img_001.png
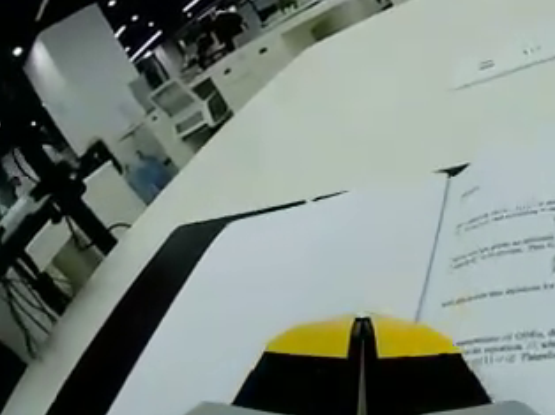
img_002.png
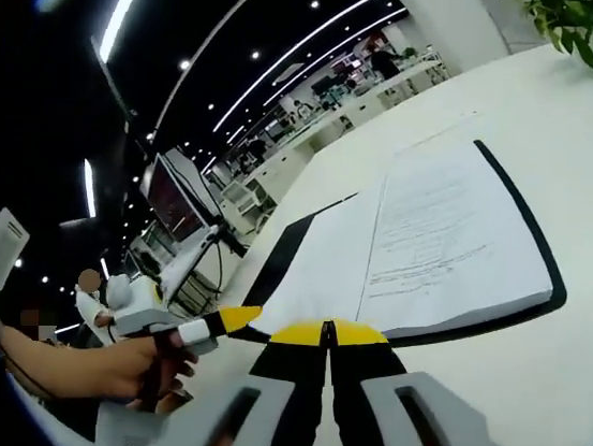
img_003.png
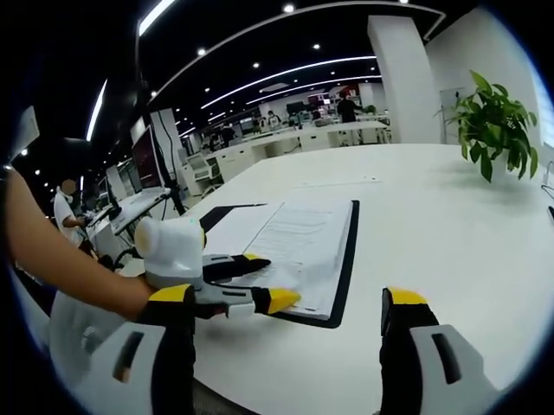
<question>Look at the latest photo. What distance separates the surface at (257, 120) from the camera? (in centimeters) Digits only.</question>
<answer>538</answer>
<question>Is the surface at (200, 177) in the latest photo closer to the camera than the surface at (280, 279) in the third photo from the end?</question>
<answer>no</answer>
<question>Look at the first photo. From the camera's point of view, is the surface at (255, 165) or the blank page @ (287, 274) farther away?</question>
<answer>surface at (255, 165)</answer>
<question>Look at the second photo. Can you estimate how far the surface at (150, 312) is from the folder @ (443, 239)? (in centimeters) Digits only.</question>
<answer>33</answer>
